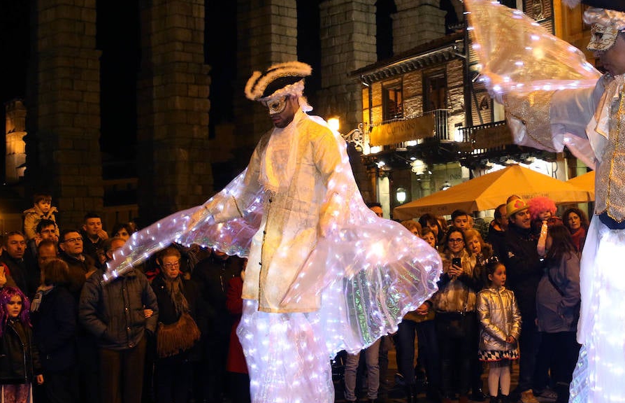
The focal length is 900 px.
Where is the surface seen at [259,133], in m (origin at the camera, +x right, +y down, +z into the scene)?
(-1.87, -2.40, 31.66)

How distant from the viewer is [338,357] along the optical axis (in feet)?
30.5

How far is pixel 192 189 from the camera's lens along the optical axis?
99.2 ft

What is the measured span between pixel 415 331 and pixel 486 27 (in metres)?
5.62

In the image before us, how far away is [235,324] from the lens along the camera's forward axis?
365 inches

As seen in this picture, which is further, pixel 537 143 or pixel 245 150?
pixel 245 150

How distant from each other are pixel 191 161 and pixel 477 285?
2205 centimetres

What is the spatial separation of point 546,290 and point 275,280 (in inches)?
176

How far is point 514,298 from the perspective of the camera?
906 centimetres

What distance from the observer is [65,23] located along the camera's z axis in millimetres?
27886

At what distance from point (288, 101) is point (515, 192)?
7863 millimetres

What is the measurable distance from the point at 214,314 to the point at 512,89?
576 centimetres

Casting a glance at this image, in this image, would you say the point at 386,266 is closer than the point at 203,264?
Yes

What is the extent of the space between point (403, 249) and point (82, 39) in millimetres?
24467

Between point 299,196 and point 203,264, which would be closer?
point 299,196

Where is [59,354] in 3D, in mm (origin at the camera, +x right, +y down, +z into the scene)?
(-2267, 1371, 8312)

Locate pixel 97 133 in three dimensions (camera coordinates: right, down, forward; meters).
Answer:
(-6.73, -2.15, 28.65)

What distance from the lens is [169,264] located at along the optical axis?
908 centimetres

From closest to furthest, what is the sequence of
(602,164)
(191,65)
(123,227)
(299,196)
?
(602,164)
(299,196)
(123,227)
(191,65)

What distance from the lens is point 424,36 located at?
36614 mm

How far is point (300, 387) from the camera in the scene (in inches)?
211

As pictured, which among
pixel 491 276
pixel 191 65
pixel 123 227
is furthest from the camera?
pixel 191 65

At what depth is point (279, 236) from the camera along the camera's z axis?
547 cm
